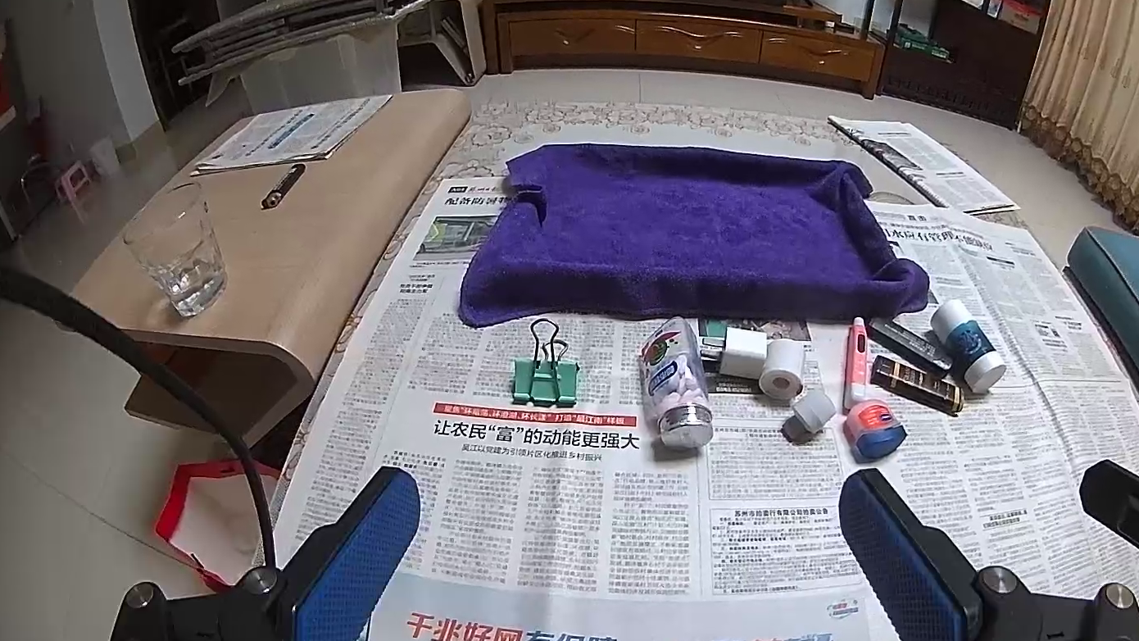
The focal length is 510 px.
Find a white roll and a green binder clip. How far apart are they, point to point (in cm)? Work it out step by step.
White roll: pixel (779, 370), depth ≈ 31.7 cm
Green binder clip: pixel (546, 374), depth ≈ 33.1 cm
Gap in the image plane ≈ 15.3 cm
Depth gap = 33.1 − 31.7 = 1.4 cm
Distance = √(gap in the image plane² + depth gap²) = √(15.3² + 1.4²) = 15.4 cm
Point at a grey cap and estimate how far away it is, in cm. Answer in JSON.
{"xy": [805, 411], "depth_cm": 30.1}
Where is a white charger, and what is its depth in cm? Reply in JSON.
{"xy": [741, 351], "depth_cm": 32.9}
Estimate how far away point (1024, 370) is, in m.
0.350
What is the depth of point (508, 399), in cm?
32.6
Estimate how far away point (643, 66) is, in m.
2.055
